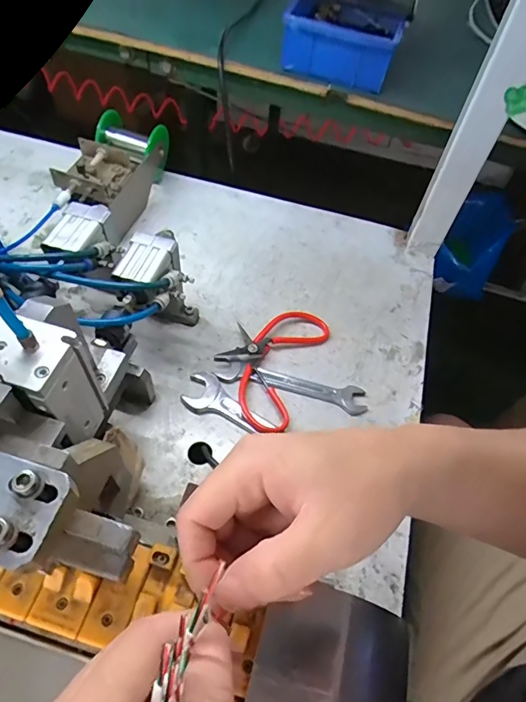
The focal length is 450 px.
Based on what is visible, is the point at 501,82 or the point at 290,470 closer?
the point at 290,470

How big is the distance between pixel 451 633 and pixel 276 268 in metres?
0.431

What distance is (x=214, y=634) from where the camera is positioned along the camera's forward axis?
0.181 metres

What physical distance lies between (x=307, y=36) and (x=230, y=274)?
0.976 feet

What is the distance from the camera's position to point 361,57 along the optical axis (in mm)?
546

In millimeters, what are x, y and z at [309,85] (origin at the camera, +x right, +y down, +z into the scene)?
(59, -336, 572)

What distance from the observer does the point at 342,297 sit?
0.547 metres

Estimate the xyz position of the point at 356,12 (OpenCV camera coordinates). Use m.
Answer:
(0.153, -0.552, 0.738)

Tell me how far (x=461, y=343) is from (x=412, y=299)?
1.174 meters

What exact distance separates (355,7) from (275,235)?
0.458 metres

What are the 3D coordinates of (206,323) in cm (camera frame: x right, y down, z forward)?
(-6.4, -3.2, 51.6)

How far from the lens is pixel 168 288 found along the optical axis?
1.359 ft

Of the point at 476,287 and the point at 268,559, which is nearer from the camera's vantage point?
the point at 268,559

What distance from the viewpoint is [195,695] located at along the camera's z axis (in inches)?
6.02

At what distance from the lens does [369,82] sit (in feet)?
1.828

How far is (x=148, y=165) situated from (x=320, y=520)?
1.807 feet

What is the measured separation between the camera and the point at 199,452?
42.6 cm

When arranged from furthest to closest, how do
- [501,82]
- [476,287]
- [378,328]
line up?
[476,287] > [378,328] > [501,82]

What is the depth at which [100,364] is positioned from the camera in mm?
364

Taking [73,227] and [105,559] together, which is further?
[73,227]

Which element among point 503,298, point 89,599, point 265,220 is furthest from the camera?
point 503,298

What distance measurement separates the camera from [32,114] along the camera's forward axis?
178.8 centimetres

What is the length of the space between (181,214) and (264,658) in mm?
533
